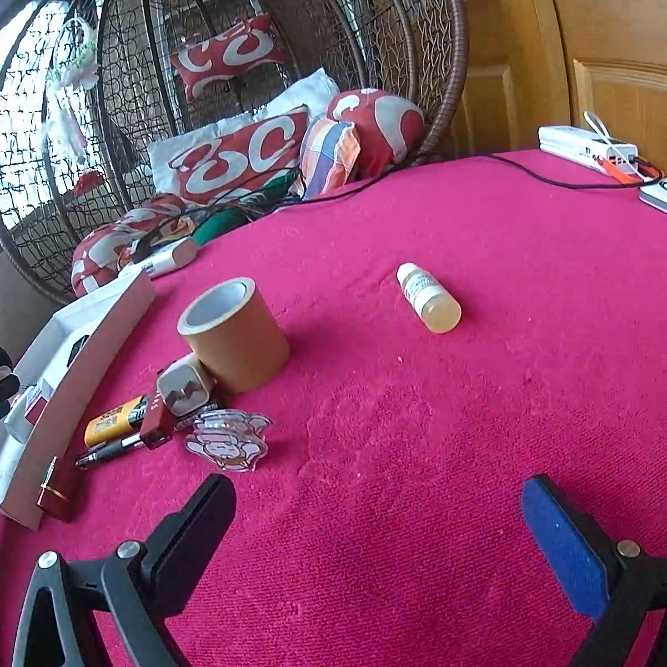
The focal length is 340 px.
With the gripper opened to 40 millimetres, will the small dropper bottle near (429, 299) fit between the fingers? Yes.
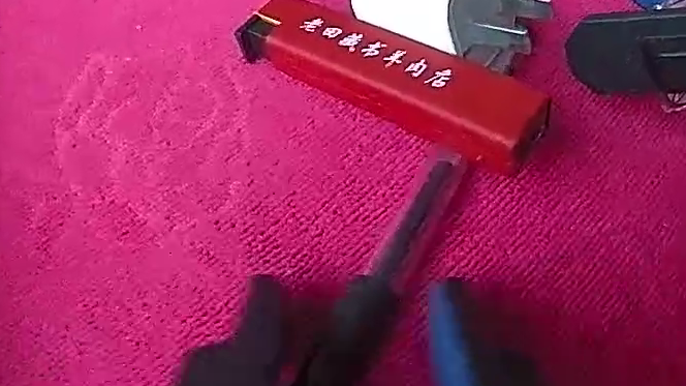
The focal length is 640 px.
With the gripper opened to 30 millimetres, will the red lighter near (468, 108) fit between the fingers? Yes.
